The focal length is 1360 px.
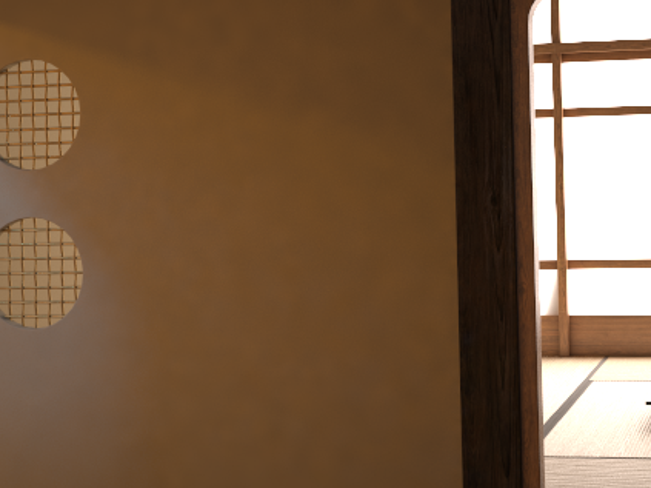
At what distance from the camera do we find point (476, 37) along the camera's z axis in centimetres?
474

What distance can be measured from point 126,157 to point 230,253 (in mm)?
538

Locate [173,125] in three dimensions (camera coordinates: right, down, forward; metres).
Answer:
(-0.56, -0.44, 5.14)

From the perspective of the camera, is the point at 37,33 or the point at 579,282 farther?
the point at 579,282

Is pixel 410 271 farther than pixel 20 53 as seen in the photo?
No

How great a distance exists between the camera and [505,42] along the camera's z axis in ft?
15.5

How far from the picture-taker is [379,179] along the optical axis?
490cm

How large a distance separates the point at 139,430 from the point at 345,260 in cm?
101

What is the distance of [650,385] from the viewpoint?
761 centimetres

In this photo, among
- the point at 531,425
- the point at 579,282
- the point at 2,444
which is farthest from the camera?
the point at 579,282

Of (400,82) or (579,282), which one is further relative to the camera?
(579,282)

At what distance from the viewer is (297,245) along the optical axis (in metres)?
5.01

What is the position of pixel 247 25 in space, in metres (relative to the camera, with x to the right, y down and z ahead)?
(-0.29, -0.80, 5.03)

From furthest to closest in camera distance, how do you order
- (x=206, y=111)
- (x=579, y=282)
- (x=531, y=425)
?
1. (x=579, y=282)
2. (x=206, y=111)
3. (x=531, y=425)

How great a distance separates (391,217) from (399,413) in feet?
2.27

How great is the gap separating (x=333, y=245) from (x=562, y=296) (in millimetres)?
4211

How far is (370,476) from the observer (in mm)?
4969

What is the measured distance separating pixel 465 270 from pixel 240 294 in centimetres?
85

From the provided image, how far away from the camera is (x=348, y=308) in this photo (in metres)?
4.96

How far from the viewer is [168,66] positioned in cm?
514

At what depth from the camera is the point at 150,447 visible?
5.24m

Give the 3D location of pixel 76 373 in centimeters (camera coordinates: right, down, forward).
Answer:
(-92, 47, 532)

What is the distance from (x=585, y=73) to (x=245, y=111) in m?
8.37
